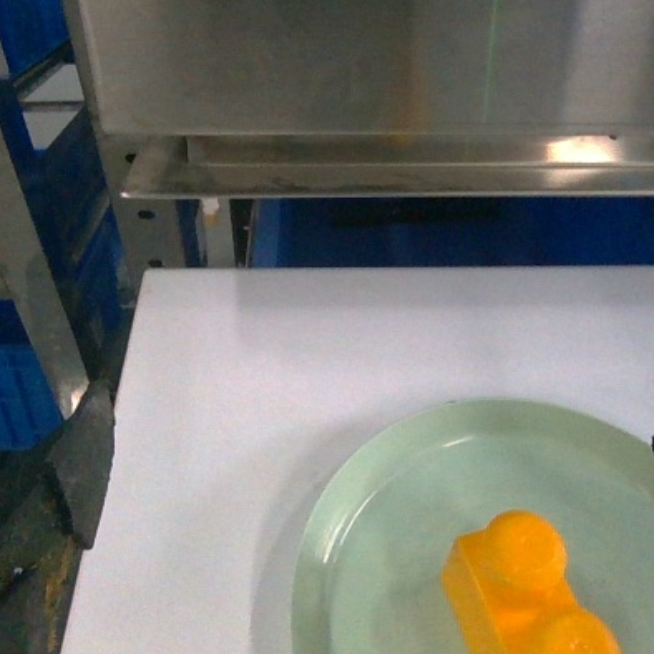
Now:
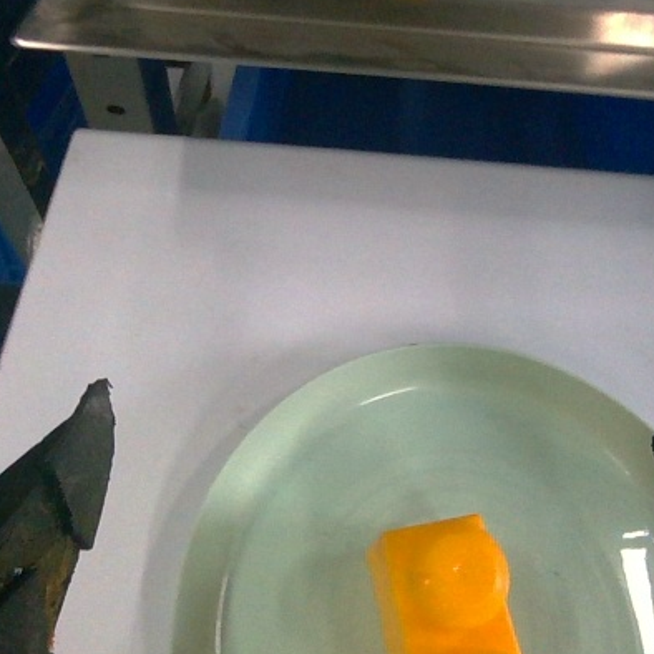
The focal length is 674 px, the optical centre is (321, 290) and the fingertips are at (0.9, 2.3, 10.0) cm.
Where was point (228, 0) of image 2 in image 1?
[276, 154]
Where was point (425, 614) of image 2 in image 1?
[502, 587]
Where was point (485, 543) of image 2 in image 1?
[542, 522]
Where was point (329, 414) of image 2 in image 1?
[391, 466]
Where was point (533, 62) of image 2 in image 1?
[509, 179]
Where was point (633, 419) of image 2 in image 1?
[645, 448]
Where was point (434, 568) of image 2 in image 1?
[505, 542]
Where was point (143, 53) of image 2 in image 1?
[219, 195]
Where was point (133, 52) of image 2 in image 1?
[211, 196]
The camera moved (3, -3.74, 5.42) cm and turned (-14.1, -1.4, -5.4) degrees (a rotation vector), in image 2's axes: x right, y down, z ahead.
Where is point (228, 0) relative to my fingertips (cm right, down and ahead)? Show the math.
Same point in image 1: (276, 154)
Lens distortion: small
Without the rotation = (276, 154) rotated by (14.1, 1.4, 5.4) degrees = (312, -34)
Parallax in x = 312 - 228 = 84 px
Pixels from centre = 312 - 321 = -9 px
Depth = (focal length · move right - pixels from centre · move ahead) / parallax = (674 · 3 - (-9) · 5.42) / 84 = (2022 - (-48.78)) / 84 = 2070.78 / 84 = 24.7 cm
Right of the camera = (x - centre x) · depth / focal length = (228 - 321) · 24.7 / 674 = -3.4 cm
Down from the camera = (y - centre y) · depth / focal length = (0 - 290) · 24.7 / 674 = -10.6 cm
Offset = (right, down, depth) - fingertips = (-3.4, -10.6, 24.7) - (0.9, 2.3, 10.0) = (-4.3, -12.9, 14.7) cm
Would the fingertips close on that exact spot? no
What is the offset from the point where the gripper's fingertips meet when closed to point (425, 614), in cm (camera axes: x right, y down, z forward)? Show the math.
Same point in image 1: (502, 587)
Lens distortion: small
Without the rotation = (502, 587) rotated by (14.1, 1.4, 5.4) degrees = (486, 421)
Parallax in y = 421 - 614 = -193 px
Pixels from centre = 421 - 290 = 131 px
Depth = (focal length · move down - pixels from centre · move ahead) / parallax = (674 · (-3.74) - 131 · 5.42) / (-193) = (-2520.76 - 710.02) / (-193) = -3230.78 / (-193) = 16.7 cm
Right of the camera = (x - centre x) · depth / focal length = (425 - 321) · 16.7 / 674 = 2.6 cm
Down from the camera = (y - centre y) · depth / focal length = (614 - 290) · 16.7 / 674 = 8.0 cm
Offset = (right, down, depth) - fingertips = (2.6, 8.0, 16.7) - (0.9, 2.3, 10.0) = (1.7, 5.7, 6.7) cm
Would the fingertips close on that exact spot? no
